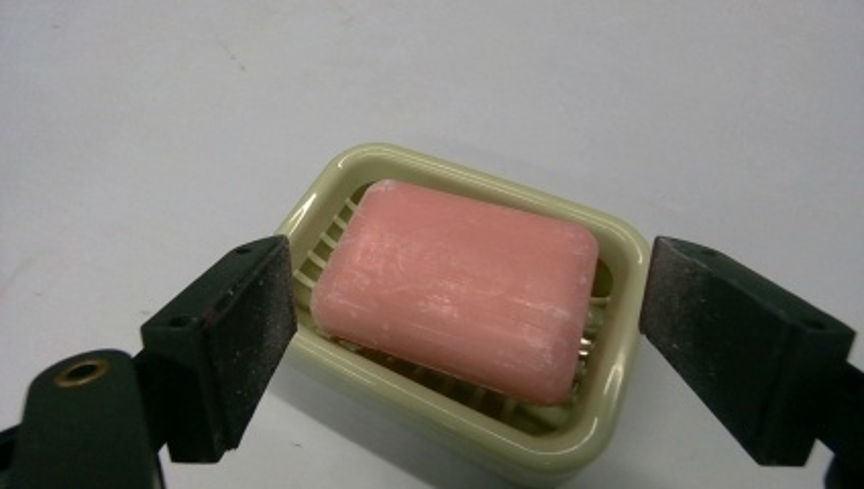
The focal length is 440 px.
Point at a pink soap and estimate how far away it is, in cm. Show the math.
Pixel: (455, 286)
Edge pixels: (338, 241), (584, 323)
Apparent span = √((584 - 338)² + (323 - 241)²) = 259 px
Actual span ≈ 7.5 cm
Depth = focal length × actual span / apparent span = 440 × 7.5 / 259 = 12.7 cm
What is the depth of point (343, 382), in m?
0.13
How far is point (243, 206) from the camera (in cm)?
20.6
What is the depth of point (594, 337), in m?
0.14
